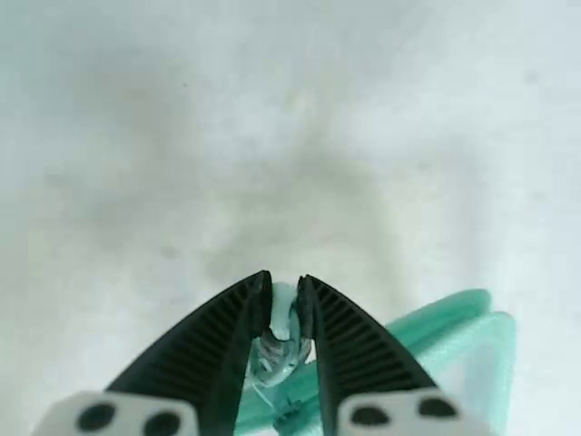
the point at x=184, y=170 range from camera: 19 cm.
the point at x=365, y=284 range from camera: 23 cm.
the point at x=396, y=374 range from camera: 9 cm.
the point at x=178, y=311 range from camera: 21 cm.
the point at x=553, y=58 range from camera: 20 cm.
the point at x=169, y=290 range from camera: 21 cm.
